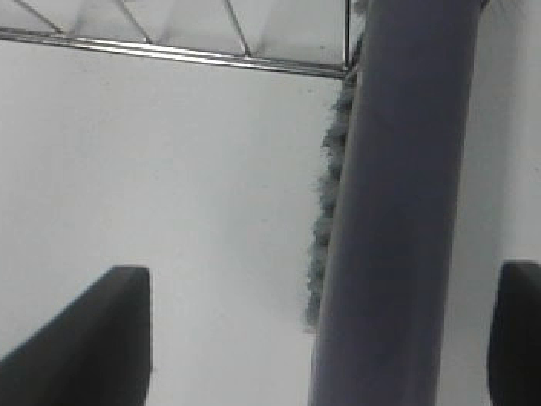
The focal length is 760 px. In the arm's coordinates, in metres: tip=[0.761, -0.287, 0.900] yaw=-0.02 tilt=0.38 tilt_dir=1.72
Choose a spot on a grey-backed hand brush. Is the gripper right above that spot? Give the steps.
Grey-backed hand brush: at (413, 85)
Where the gripper would land: (339, 206)
Error right in the picture ≈ 0.020 m
Error up in the picture ≈ 0.042 m
Picture right, in the arm's axes = (cos(yaw), sin(yaw)) = (cos(-0.02), sin(-0.02)) = (1.000, -0.020)
Picture up, in the arm's axes = (-sin(yaw), cos(yaw)) = (0.020, 1.000)
Move = error right × picture right + error up × picture up = 0.020 × (1.000, -0.020) + 0.042 × (0.020, 1.000) = (0.021, 0.042) m
Goal = tip + move = (0.761, -0.287) + (0.021, 0.042) = (0.782, -0.245) m
Distance to move = √(0.021² + 0.042²) = 0.047 m
Lined up (within 0.02 m)? 0.047 ≥ 0.02, so no
